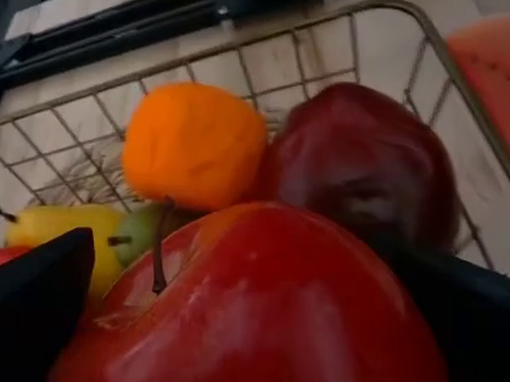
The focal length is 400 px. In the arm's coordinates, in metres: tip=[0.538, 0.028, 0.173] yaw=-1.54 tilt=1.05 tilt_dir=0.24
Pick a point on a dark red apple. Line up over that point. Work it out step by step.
Dark red apple: at (364, 158)
Where the gripper would land: (316, 376)
Offset right in the picture ~ 0.043 m
Offset up in the picture ~ 0.046 m
Picture right, in the arm's axes = (cos(yaw), sin(yaw)) = (cos(-1.54), sin(-1.54)) = (0.031, -1.000)
Picture up, in the arm's axes = (-sin(yaw), cos(yaw)) = (1.000, 0.031)
Move = offset right * picture right + offset up * picture up = 0.043 * (0.031, -1.000) + 0.046 * (1.000, 0.031) = (0.047, -0.042) m
Goal = tip + move = (0.538, 0.028) + (0.047, -0.042) = (0.585, -0.014) m
Length of the move = sqrt(0.047**2 + (-0.042)**2) = 0.063 m
Already lined up (within 0.02 m)? 0.063 >= 0.02, so no
